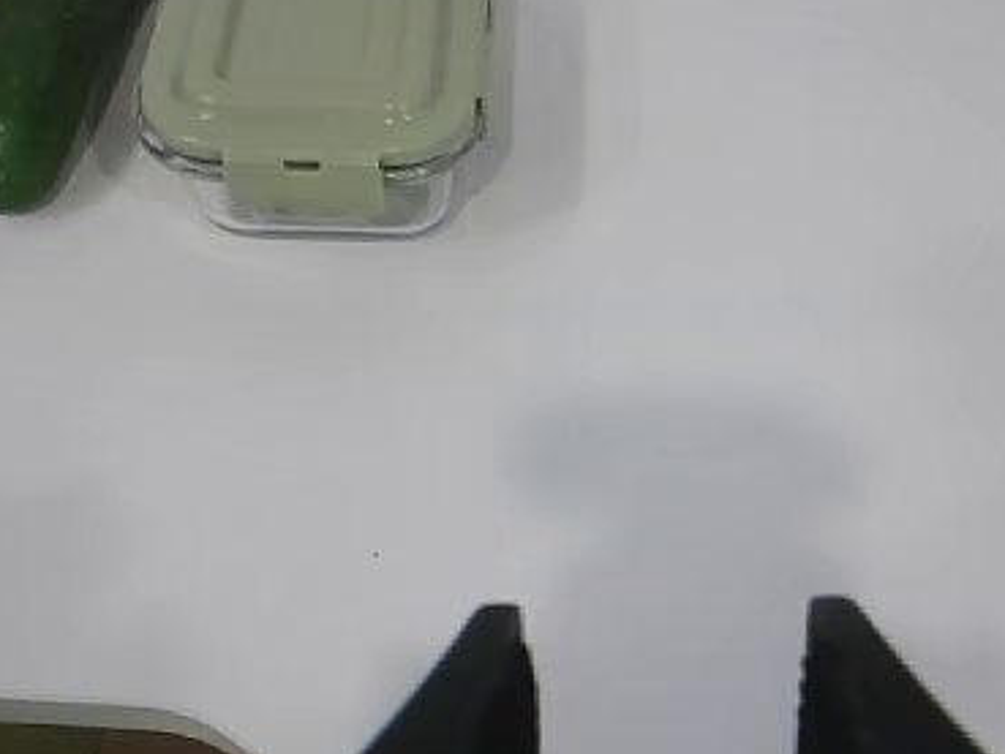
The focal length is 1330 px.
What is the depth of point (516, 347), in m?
0.425
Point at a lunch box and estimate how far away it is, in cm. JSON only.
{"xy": [320, 53], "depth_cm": 41.6}
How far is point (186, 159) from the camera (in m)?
0.408
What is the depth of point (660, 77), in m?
0.501
